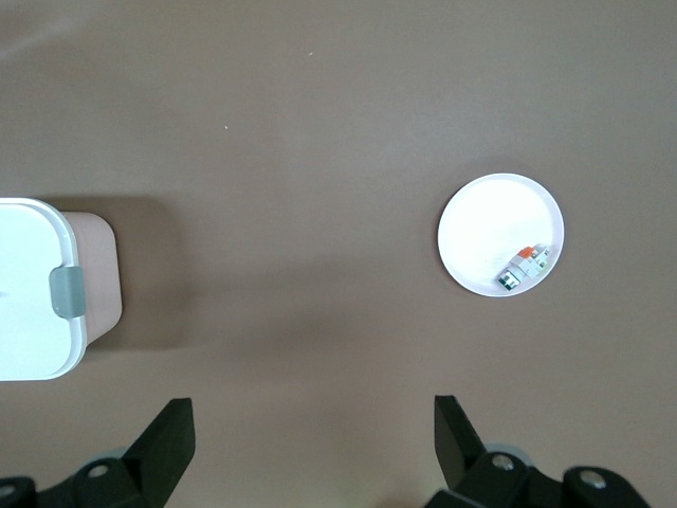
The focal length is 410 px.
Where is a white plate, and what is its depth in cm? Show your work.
Location: (501, 214)
Edges: (456, 279), (545, 190)
Size in the image = sqrt((545 - 456)^2 + (279 - 190)^2) = 126 px
Physical size: about 18.5 cm
Depth = focal length * physical size / size in the image = 410 * 18.5 / 126 = 60.2 cm
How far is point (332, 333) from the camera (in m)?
0.66
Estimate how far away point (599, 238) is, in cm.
61.6
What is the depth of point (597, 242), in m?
0.62
